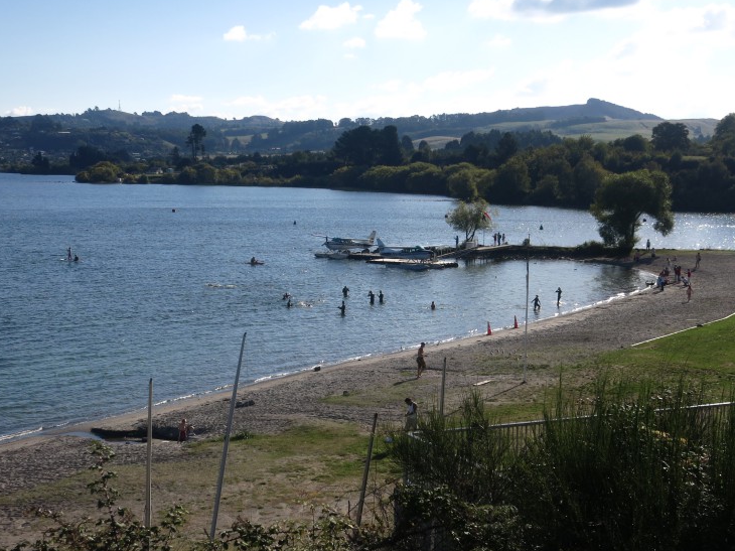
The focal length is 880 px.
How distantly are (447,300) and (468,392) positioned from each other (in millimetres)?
36187

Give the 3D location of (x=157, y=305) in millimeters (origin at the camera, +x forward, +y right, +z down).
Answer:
(58570, -13770, 2006)

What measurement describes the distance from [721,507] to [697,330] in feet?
108

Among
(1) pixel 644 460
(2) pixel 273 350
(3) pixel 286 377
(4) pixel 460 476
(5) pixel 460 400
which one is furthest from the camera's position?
(2) pixel 273 350

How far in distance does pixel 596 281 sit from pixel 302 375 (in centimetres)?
4137

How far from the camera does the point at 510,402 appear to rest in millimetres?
26697

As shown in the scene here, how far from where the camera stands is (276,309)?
57663 mm

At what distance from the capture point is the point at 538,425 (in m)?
12.2

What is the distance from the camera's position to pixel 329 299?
62.9m

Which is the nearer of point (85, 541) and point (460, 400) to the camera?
point (85, 541)

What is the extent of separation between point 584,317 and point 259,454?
3212 centimetres

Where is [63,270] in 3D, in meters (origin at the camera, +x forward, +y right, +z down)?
(78.44, -26.52, -0.40)

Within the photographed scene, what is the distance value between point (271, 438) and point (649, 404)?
17148 mm

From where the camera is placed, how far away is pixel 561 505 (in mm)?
8753

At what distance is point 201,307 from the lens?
5787cm

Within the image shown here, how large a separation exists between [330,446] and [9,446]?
10373mm

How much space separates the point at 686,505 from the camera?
7.90 metres

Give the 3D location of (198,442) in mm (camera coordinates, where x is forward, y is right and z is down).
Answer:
(25309, -4826, 4789)

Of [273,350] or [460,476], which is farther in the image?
[273,350]

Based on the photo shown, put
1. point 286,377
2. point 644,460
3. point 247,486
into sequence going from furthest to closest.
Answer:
point 286,377 → point 247,486 → point 644,460

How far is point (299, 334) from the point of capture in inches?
1917

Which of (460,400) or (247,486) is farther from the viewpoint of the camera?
(460,400)

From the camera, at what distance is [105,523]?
9.90 metres
